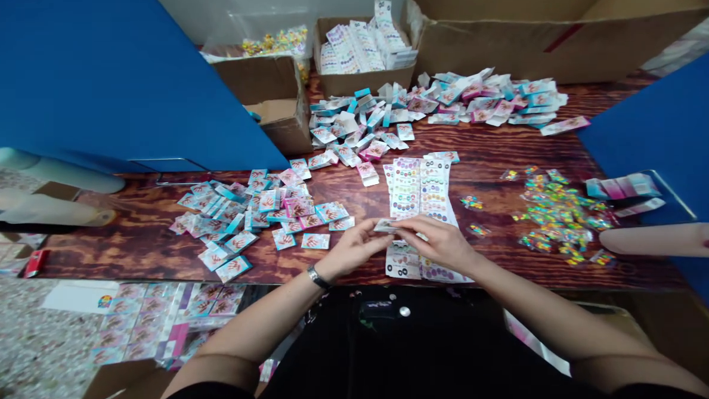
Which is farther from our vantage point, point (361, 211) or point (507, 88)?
point (507, 88)

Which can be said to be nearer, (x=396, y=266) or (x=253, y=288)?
(x=396, y=266)

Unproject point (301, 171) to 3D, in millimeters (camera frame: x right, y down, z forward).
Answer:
(-142, -101, 495)

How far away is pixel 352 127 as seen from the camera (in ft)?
1.605

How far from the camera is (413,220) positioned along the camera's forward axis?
0.280 meters

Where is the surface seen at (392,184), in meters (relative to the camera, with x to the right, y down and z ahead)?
(0.098, -0.053, 0.478)

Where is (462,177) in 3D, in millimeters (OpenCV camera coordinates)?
(284, -78, 492)

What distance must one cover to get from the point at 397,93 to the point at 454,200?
0.419 metres

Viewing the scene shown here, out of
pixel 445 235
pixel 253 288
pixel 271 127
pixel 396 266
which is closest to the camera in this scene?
pixel 445 235

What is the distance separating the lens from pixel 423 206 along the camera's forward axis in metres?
0.433

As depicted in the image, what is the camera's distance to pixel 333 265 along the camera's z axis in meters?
0.263

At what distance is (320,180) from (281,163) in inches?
4.37

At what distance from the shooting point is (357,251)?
10.32 inches

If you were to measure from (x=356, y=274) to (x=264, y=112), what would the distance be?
0.708 meters

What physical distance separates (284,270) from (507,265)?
0.483 meters

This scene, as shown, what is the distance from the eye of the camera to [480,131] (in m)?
0.560

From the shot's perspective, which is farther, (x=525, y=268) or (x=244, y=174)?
(x=244, y=174)

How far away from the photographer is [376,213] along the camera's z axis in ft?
1.509

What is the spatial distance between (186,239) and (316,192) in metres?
0.345

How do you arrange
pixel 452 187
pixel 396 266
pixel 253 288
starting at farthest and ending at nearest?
pixel 253 288, pixel 452 187, pixel 396 266

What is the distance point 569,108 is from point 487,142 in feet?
1.083

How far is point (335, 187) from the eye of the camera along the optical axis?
488mm

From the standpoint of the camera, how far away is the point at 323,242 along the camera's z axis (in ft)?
1.365
